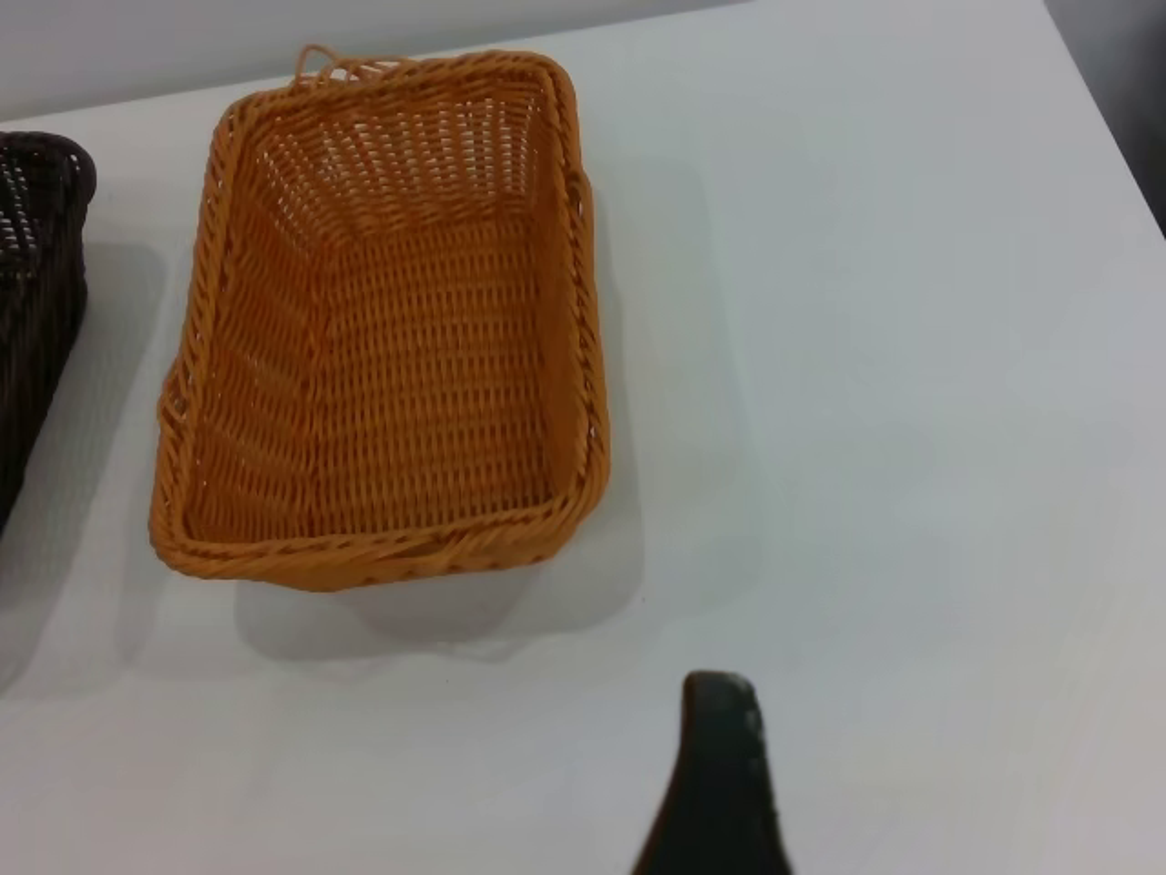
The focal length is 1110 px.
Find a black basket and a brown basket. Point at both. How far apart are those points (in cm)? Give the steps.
Black basket: at (37, 274), depth ~ 57.5 cm
Brown basket: at (385, 329), depth ~ 60.4 cm
Gap in the image plane ~ 17.5 cm
Depth gap = 60.4 - 57.5 = 2.9 cm
Total distance = sqrt(gap in the image plane**2 + depth gap**2) = sqrt(17.5**2 + 2.9**2) = 17.7 cm
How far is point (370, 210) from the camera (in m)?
0.640
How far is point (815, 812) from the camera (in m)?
0.448
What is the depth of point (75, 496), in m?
0.571
